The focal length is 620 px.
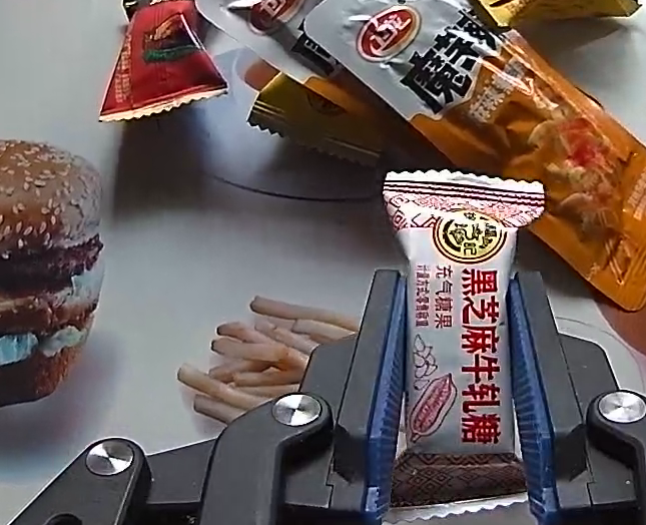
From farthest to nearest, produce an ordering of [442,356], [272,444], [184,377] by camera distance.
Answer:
[184,377], [442,356], [272,444]

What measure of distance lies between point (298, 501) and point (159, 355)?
8.8cm

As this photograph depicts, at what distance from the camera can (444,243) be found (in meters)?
0.119

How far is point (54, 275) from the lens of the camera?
162 millimetres

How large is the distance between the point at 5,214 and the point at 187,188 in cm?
5.9

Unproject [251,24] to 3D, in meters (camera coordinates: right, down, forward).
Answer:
(-0.021, -0.064, 0.160)

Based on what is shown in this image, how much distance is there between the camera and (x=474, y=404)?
0.107 metres

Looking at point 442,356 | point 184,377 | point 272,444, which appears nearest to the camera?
point 272,444

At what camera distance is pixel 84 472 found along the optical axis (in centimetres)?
7.6

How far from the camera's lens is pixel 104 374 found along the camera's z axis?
0.152 metres

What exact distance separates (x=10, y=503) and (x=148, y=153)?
0.107 meters

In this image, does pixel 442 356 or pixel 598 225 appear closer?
pixel 442 356

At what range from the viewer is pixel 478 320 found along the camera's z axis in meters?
0.111

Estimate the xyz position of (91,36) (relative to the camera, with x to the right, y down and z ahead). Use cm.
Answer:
(-8.5, -7.4, 19.7)

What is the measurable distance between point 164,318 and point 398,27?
10.0cm

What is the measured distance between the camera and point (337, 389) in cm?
9.1

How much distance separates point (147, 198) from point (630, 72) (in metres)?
0.165

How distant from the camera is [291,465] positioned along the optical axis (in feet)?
0.265

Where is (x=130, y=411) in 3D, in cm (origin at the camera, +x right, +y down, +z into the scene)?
(-4.9, 3.9, 14.8)

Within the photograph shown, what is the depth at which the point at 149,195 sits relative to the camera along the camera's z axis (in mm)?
171

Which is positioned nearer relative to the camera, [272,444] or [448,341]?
[272,444]

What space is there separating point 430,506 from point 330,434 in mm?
38

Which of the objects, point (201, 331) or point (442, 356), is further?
point (201, 331)
